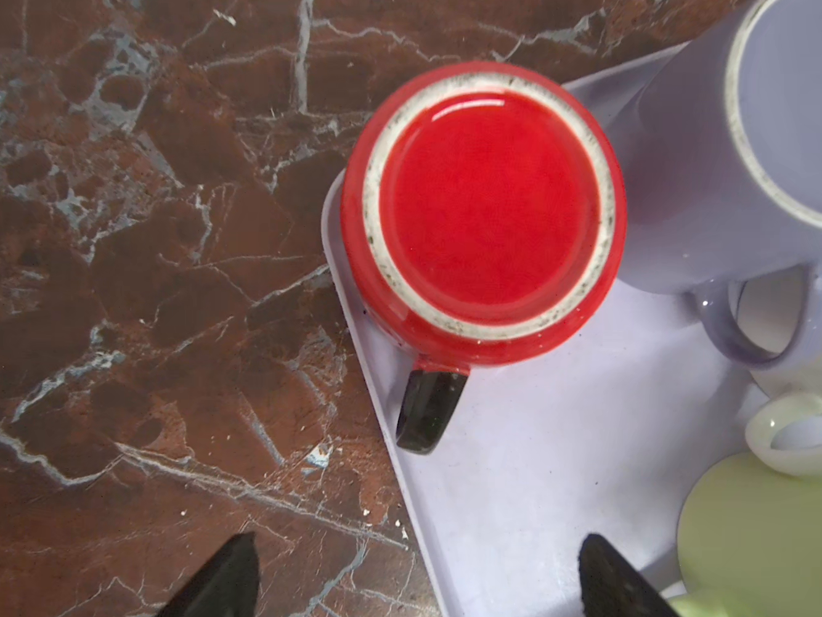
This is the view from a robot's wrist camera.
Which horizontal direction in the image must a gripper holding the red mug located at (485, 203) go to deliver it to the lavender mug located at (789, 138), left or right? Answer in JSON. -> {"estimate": "right"}
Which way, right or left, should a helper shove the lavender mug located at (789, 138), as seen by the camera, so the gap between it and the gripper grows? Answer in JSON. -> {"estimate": "right"}
